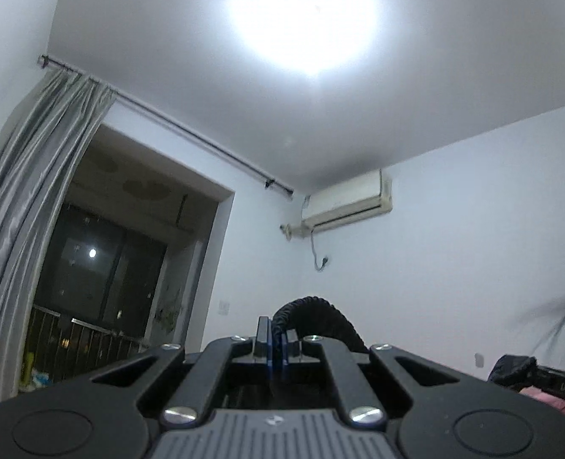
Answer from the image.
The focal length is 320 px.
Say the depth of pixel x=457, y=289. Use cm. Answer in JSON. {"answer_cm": 162.4}
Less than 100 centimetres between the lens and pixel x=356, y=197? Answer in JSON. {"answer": false}
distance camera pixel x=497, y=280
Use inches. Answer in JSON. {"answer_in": 56.9}
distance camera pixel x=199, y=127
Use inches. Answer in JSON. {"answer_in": 89.8}
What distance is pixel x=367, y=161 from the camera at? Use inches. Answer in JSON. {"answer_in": 95.3}
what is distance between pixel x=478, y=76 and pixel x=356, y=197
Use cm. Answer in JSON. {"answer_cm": 128.9}
